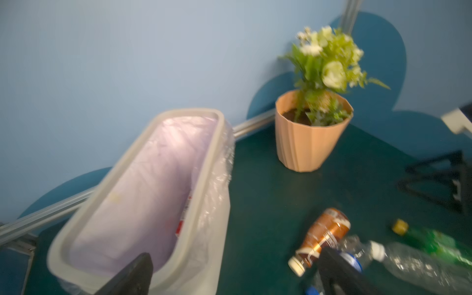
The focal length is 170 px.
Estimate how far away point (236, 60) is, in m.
0.461
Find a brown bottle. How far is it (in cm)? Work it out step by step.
Pixel: (330, 228)
Opposite edges: (294, 272), (343, 213)
Span in the image = √((343 − 294)² + (272 − 213)²) = 77 px
True span ≈ 16.3 cm
Depth = focal length × true span / span in the image = 170 × 16.3 / 77 = 36.0 cm
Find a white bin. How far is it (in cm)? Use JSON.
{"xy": [176, 164], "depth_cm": 35.5}
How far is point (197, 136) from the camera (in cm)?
33.9
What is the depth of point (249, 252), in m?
0.396
